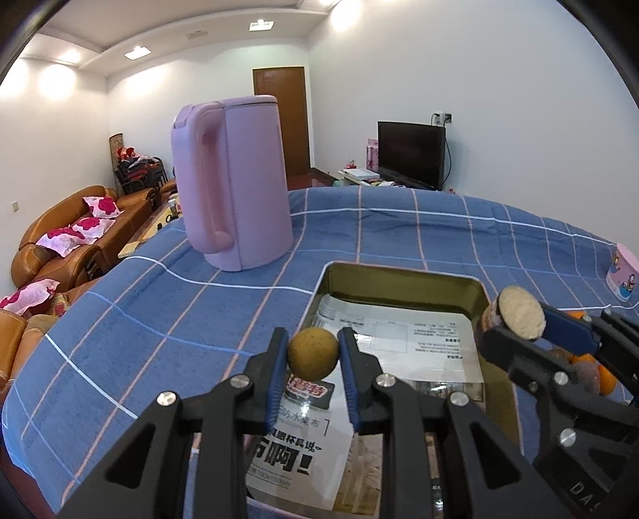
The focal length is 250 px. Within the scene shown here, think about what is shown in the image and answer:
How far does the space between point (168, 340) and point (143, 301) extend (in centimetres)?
7.5

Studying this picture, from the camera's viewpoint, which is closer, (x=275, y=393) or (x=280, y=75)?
(x=275, y=393)

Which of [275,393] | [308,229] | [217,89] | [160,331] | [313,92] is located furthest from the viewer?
[313,92]

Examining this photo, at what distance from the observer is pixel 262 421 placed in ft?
0.213

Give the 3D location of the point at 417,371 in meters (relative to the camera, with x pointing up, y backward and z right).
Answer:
(-0.078, -0.171, 0.083)

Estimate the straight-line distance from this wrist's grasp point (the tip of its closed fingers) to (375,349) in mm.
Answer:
87

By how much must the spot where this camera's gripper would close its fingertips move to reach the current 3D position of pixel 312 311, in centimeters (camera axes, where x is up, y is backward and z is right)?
(0.4, -6.1, 0.0)

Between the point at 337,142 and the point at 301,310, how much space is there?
3.329 metres

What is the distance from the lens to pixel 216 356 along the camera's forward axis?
0.630 ft

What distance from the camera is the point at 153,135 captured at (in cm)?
290.6

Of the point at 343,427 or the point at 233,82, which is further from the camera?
the point at 233,82

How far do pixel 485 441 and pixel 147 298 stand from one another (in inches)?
12.62

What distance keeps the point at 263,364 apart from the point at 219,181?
21.9 centimetres

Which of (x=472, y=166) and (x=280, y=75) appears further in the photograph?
(x=280, y=75)

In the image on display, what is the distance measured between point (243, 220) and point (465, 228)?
32.3 centimetres

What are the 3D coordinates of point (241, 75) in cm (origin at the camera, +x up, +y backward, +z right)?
(323.4, -289.7, -115.5)

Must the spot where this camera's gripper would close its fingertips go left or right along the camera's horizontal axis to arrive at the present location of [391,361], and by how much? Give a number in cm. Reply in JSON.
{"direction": "right", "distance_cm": 6.5}

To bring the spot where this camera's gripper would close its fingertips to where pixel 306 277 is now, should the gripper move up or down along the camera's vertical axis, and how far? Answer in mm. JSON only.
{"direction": "up", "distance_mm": 30}

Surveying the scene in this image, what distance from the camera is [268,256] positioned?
0.319m

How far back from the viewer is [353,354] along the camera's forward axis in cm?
9.6

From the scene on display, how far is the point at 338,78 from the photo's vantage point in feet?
7.930

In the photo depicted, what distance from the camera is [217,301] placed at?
0.841ft

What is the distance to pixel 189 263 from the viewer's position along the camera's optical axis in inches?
12.41

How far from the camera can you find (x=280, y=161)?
29.0cm

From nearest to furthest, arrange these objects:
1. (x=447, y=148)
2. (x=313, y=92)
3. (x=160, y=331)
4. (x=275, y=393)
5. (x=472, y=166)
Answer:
(x=275, y=393) → (x=160, y=331) → (x=472, y=166) → (x=447, y=148) → (x=313, y=92)

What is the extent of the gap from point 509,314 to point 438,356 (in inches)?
4.20

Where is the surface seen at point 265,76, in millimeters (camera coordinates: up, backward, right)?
(3268, -3025, -774)
